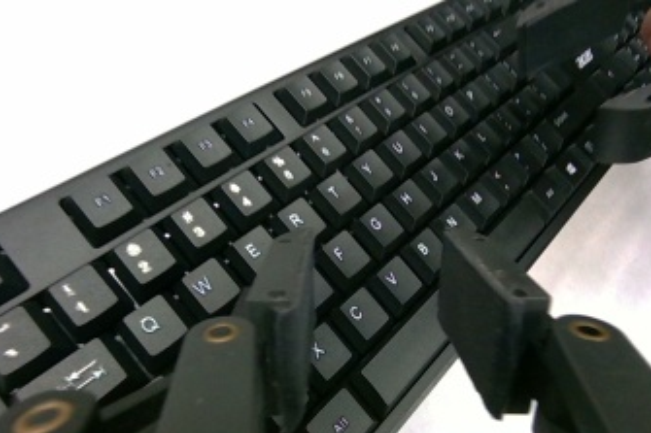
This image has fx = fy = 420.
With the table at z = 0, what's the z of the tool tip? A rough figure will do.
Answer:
The drop is 5 centimetres.
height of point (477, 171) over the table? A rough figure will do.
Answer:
Its height is 2 centimetres.
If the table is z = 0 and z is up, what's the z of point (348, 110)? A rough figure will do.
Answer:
It's 2 centimetres up.
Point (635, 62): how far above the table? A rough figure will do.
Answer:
Its height is 2 centimetres.
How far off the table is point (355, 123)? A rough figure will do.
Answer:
Its height is 2 centimetres.
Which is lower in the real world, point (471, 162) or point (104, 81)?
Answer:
Point (104, 81) is lower.
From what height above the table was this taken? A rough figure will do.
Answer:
It's 15 centimetres up.
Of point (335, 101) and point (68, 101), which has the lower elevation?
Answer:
It's point (68, 101).
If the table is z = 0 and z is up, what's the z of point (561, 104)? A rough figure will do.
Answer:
It's 2 centimetres up.
